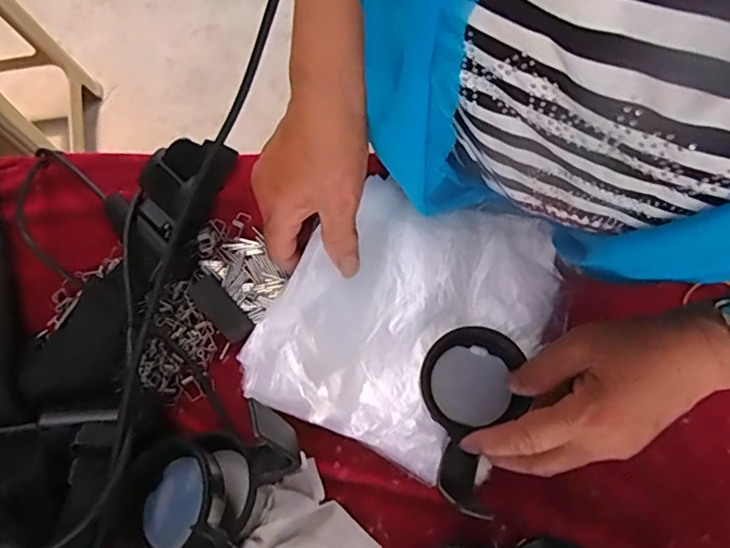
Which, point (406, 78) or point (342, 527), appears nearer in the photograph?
point (406, 78)

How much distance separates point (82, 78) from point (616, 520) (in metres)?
1.247

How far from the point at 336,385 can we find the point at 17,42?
3.610 ft

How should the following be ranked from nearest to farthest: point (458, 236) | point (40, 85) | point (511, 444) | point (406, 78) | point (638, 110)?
point (638, 110) < point (406, 78) < point (511, 444) < point (458, 236) < point (40, 85)

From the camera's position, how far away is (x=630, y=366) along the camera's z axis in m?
0.305

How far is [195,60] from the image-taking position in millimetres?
1279

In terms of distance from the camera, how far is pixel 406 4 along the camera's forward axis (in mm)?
222

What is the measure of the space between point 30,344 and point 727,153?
16.10 inches

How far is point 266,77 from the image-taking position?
1.271 metres

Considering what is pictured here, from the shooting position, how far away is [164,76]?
126.9 centimetres

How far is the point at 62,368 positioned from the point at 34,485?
0.241ft

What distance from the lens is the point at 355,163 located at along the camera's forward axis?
0.330 m

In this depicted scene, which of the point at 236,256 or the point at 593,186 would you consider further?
the point at 236,256

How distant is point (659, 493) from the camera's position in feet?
1.252

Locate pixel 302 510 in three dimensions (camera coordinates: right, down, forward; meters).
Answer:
(-0.038, 0.142, 0.332)

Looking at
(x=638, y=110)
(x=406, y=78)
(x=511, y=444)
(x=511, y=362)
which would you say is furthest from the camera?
(x=511, y=362)

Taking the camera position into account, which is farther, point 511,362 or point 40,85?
point 40,85

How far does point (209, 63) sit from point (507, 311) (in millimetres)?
1118

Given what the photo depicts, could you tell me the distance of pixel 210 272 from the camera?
0.403 meters

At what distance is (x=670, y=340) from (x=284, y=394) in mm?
233

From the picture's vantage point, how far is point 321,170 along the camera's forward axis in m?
0.326

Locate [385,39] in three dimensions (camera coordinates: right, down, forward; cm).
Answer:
(0.9, -10.6, 25.1)

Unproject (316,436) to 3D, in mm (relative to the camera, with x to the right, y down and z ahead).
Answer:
(-33, 109, 373)
